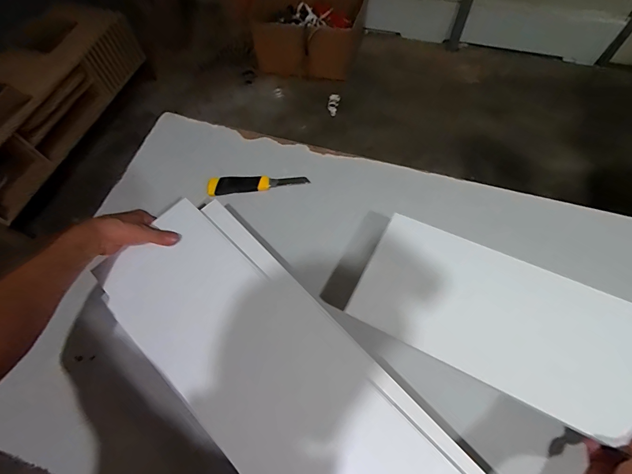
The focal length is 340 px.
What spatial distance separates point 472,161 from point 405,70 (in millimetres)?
706

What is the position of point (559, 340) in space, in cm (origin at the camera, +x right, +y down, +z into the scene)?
(36.2, 15.4, 50.3)

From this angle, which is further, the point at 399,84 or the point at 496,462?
the point at 399,84

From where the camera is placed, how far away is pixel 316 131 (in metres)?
2.05

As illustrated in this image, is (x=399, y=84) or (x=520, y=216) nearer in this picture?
(x=520, y=216)

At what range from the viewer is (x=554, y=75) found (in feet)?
7.07

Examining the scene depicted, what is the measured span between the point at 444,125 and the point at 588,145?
0.76 metres

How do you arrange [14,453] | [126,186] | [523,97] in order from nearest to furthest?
1. [14,453]
2. [126,186]
3. [523,97]

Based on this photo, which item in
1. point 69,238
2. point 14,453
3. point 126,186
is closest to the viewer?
point 69,238

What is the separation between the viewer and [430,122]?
7.036 feet

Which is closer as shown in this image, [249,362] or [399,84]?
[249,362]

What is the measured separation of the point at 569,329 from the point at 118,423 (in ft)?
2.44

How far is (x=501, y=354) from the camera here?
19.86 inches

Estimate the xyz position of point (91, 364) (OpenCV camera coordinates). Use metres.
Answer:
(-0.392, 0.222, 0.591)

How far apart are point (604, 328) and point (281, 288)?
485 millimetres

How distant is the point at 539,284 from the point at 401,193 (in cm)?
29.7

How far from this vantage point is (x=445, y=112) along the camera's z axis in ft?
7.00

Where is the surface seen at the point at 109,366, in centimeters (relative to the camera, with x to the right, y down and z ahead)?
(-36.1, 22.6, 59.2)

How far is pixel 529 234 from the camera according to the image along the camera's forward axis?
67.7cm

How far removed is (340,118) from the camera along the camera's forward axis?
82.45 inches

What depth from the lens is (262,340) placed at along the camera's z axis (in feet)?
1.70

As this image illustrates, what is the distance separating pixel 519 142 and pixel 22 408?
93.36 inches

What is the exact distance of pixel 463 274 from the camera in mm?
526
